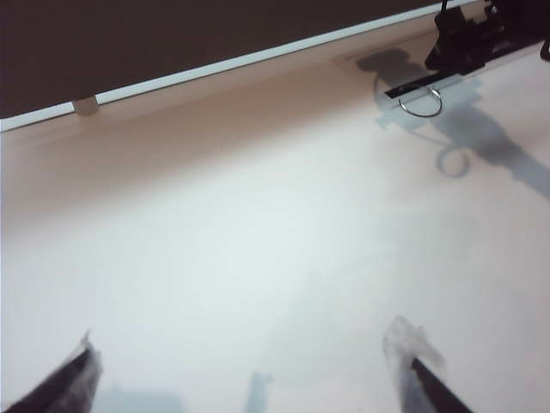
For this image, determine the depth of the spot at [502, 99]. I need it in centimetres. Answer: That's 49.9 cm.
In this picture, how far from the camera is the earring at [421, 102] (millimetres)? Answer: Roughly 477 mm.
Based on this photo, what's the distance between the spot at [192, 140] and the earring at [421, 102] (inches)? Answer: Just about 11.0 in.
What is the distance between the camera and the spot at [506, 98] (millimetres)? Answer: Close to 500 mm.
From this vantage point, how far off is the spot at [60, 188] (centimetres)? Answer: It's about 35.0 cm away.
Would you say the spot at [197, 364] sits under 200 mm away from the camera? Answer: No.
